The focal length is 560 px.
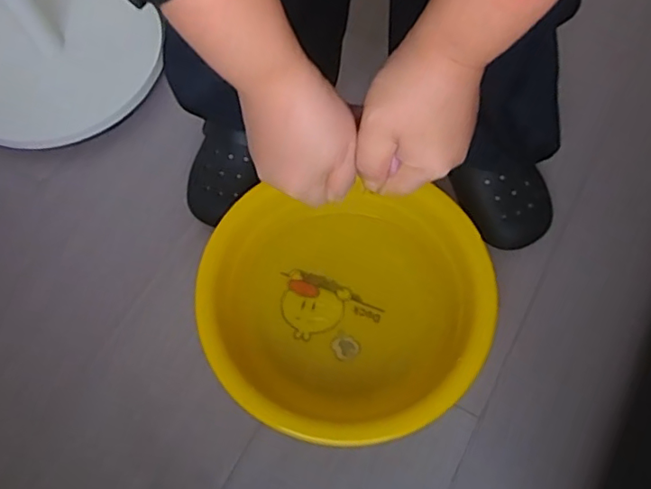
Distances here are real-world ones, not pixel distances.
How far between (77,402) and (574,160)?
2.147ft

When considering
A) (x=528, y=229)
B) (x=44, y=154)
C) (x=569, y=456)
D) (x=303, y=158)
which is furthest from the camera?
(x=44, y=154)

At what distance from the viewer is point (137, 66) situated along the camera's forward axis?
74.0cm

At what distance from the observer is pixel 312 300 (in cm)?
63.1

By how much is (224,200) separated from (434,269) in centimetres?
25.0

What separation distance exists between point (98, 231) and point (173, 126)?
162 millimetres

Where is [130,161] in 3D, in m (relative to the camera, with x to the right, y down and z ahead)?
(-0.246, -0.104, 0.708)

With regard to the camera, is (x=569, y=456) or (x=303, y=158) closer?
(x=303, y=158)

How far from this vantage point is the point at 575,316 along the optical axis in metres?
0.625

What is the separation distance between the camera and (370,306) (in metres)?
0.628

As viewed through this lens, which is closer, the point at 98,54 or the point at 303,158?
the point at 303,158

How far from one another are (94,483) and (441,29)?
54.3 cm

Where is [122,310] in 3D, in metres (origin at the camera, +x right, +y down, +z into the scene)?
(-0.235, 0.076, 0.649)

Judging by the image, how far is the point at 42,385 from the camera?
61.8cm

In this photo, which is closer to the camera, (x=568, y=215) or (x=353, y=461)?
(x=353, y=461)

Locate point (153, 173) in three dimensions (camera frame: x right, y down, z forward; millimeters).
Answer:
(-215, -89, 705)

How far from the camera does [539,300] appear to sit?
63.5 cm

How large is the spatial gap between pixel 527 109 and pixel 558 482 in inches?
15.30

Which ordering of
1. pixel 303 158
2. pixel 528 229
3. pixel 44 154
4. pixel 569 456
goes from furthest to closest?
pixel 44 154 > pixel 528 229 > pixel 569 456 > pixel 303 158

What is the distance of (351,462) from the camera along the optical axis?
1.939 feet

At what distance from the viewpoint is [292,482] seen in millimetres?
579

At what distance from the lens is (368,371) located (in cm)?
59.8

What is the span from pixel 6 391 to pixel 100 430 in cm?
11.7
